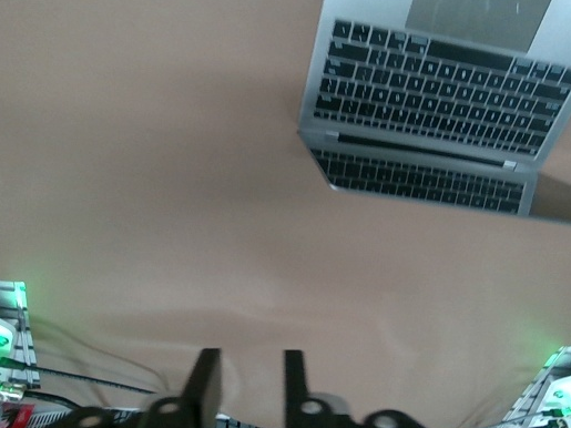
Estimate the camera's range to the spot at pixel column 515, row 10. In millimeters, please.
422 mm.

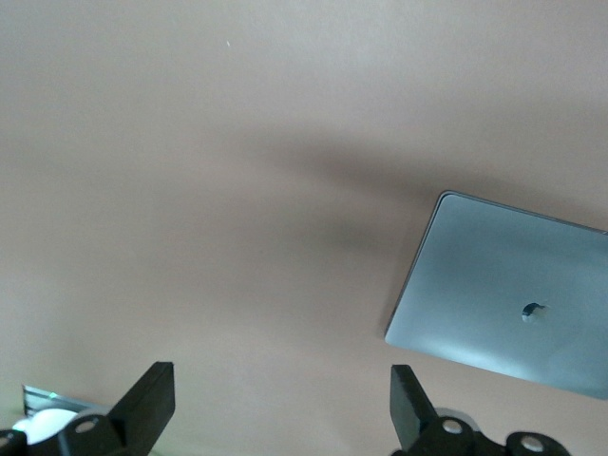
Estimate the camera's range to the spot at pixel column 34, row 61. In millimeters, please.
383 mm.

